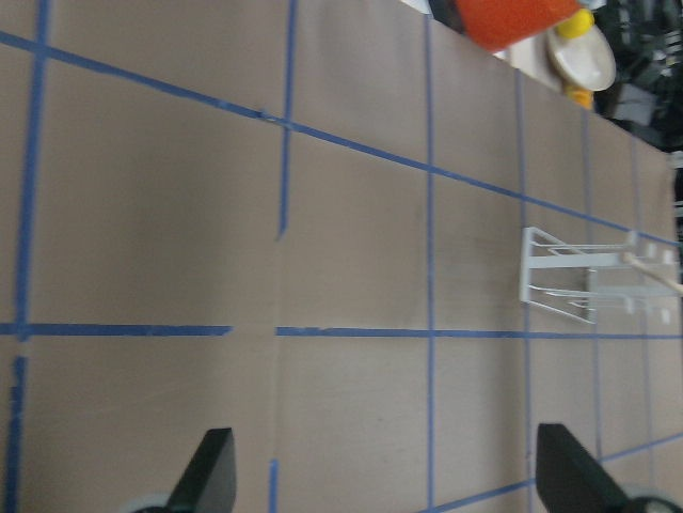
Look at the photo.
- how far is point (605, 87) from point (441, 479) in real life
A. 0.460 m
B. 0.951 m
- B
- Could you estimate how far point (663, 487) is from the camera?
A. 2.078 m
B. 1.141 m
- B
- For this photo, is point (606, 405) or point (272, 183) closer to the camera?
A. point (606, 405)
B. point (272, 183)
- B
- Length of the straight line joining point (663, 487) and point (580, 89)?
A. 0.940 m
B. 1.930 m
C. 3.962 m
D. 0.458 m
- A
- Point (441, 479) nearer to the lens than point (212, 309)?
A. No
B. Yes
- A
